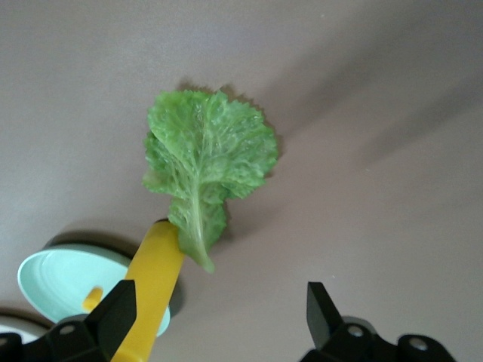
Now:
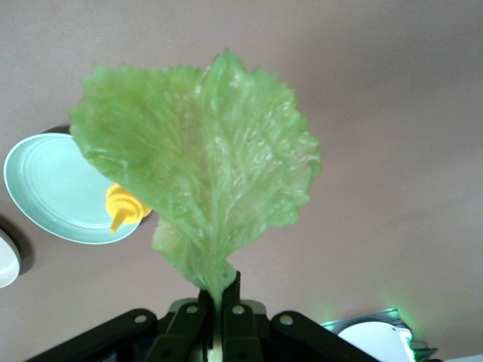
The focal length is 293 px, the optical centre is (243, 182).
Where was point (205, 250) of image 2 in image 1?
moved
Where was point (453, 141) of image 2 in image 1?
out of view
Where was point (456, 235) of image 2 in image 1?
out of view
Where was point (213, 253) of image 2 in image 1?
moved
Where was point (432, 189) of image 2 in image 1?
out of view
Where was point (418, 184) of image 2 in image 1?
out of view
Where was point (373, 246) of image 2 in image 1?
out of view
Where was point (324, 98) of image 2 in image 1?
[370, 144]
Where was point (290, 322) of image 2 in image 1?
on the gripper
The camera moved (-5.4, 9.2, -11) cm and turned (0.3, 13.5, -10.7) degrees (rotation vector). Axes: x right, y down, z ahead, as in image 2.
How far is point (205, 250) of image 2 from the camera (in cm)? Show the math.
Same point in image 1: it moved, so can't triangulate
Depth ~ 12.5 cm
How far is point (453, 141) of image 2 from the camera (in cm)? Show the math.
Same point in image 1: out of view, so can't triangulate
Depth ~ 40.4 cm
